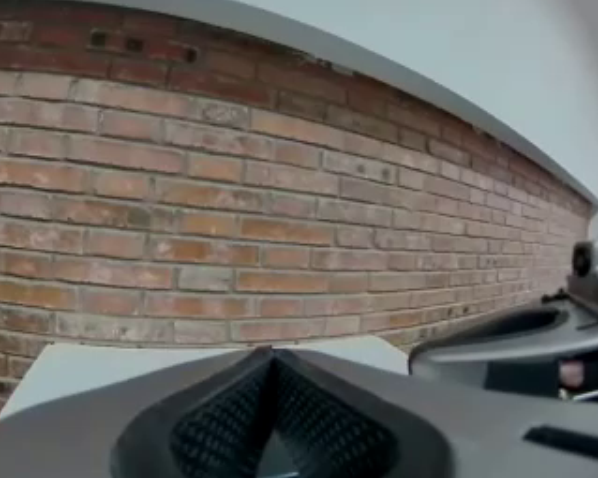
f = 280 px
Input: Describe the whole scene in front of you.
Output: A wall of reddish-brown bricks with pale mortar stretches across the view, with a plain pale area above it. A flat white surface sits in front of the wall, partly hidden by your grey gripper and its black textured fingers. At the right edge there is another grey and black device, partly cut off.
Input: The brick wall at (x=139, y=199) — depth?
Output: 48.9 centimeters
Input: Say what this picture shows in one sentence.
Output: A brick wall fills most of the view, with a white surface below it and grey and black gripper parts in the foreground.
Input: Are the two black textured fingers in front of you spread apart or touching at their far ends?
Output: Touching at their far ends
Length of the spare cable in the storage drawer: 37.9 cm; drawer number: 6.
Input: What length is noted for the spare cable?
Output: The spare cable is noted as 37.9 cm long.
